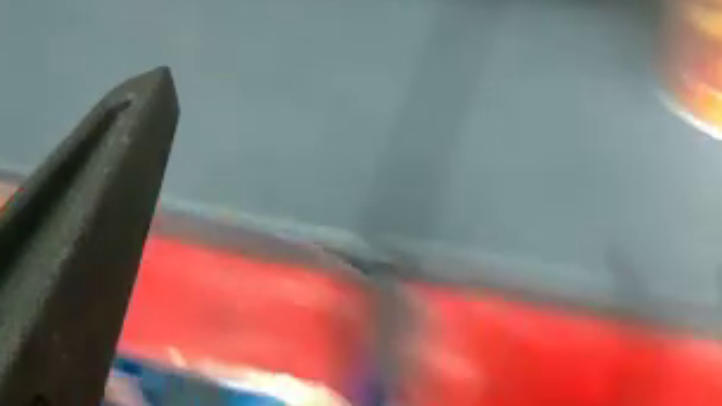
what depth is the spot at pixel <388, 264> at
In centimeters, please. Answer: 20.6
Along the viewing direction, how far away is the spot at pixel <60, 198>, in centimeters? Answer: 9.6
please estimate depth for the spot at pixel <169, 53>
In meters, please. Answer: 0.266
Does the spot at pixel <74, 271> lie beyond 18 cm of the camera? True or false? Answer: false
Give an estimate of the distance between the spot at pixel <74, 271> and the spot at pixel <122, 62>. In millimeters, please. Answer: 190
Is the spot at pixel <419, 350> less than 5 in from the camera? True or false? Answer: false
